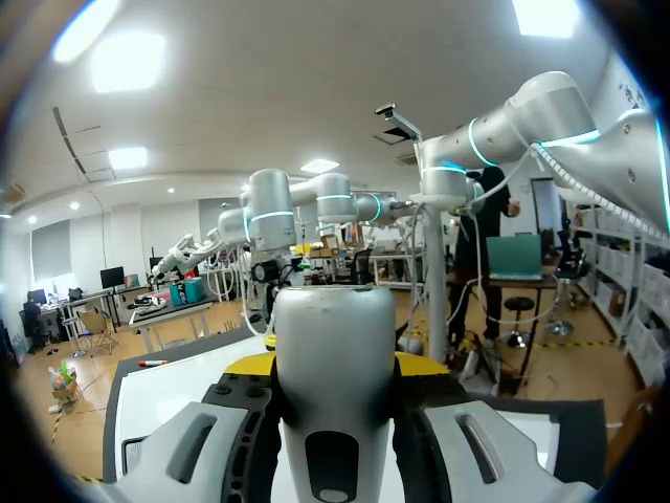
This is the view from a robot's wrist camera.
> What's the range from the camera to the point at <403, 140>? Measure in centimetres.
The point at <403, 140> sits about 326.9 centimetres away.
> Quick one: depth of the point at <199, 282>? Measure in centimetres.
It's about 150.7 centimetres away.
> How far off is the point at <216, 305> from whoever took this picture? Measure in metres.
Approximately 4.020 metres.
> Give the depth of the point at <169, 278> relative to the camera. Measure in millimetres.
The depth is 3666 millimetres.
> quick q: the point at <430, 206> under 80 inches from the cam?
Yes.
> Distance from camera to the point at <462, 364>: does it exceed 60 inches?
No.
